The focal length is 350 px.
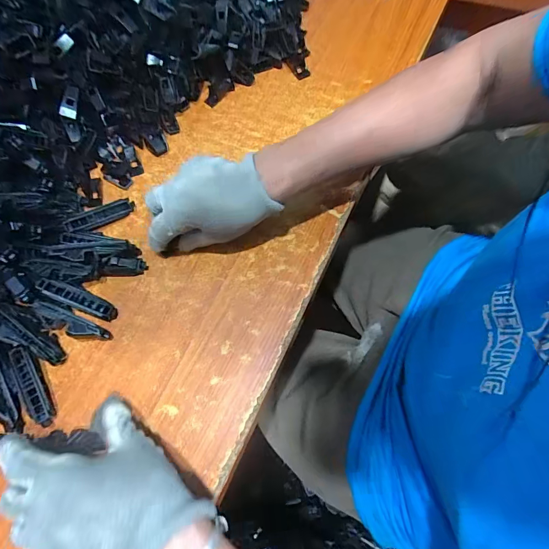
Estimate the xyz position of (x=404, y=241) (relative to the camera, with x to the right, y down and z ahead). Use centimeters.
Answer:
(19.3, -4.9, 52.5)

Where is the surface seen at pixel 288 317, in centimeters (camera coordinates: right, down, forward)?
(1.3, 4.2, 35.1)

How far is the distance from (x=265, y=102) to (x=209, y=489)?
44.6 centimetres

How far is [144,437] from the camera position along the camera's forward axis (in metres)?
0.282

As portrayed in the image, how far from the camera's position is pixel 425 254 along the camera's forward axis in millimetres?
522

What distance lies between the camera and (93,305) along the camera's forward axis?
36.3cm

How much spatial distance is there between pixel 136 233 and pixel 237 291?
0.470 ft

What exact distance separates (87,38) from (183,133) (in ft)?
0.511

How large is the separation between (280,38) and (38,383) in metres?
0.510

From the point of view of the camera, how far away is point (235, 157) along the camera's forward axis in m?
0.440

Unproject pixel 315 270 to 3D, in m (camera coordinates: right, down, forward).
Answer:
(0.042, -0.004, 0.371)

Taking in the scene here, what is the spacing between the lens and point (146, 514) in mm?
231

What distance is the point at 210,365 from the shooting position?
0.340m

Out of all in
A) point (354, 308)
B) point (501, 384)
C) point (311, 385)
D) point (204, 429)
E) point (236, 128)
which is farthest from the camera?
point (354, 308)

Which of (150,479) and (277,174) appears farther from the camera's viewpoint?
(277,174)

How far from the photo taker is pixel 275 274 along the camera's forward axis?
37.2cm

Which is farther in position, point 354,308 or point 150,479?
point 354,308

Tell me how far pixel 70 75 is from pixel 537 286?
0.529 metres

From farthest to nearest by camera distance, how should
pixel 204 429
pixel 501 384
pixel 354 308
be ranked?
pixel 354 308
pixel 204 429
pixel 501 384

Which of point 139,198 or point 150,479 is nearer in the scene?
point 150,479

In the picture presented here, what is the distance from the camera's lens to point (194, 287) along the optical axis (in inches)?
14.78

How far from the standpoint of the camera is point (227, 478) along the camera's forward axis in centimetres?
30.4

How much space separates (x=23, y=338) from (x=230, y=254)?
0.717 feet
